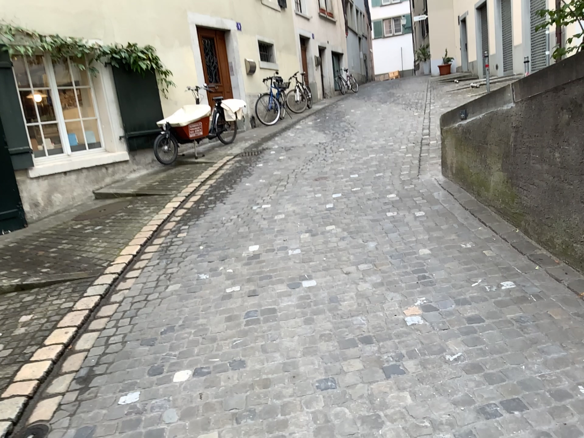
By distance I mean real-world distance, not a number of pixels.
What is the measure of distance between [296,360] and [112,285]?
6.49 ft

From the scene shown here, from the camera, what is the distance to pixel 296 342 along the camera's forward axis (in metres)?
2.70

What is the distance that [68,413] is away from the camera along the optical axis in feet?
7.92

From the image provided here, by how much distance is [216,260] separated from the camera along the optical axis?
405cm

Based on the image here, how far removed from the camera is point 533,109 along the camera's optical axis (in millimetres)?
3254

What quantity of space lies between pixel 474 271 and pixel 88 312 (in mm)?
2642

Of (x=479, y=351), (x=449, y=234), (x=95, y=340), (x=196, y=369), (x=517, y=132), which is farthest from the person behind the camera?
(x=449, y=234)

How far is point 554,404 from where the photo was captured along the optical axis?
6.48ft

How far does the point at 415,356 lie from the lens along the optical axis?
2.40 meters

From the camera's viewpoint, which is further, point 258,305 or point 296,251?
point 296,251

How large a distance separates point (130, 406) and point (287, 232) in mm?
2255

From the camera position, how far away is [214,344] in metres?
2.82

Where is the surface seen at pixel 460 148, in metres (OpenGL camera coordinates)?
(1.61, 0.66, -4.50)

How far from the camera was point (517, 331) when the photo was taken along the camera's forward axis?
2.46 meters

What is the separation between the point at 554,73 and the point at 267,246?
95.6 inches

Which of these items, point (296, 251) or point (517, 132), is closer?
point (517, 132)

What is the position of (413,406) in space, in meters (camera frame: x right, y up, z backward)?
(0.54, -0.80, -2.08)

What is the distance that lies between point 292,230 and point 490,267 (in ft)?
5.88

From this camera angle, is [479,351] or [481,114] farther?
[481,114]

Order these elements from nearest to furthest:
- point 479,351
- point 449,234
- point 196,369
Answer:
1. point 479,351
2. point 196,369
3. point 449,234

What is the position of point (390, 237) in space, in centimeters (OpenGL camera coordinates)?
(82, -14, -388)

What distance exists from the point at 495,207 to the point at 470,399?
2167 millimetres

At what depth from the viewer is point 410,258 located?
3.46m
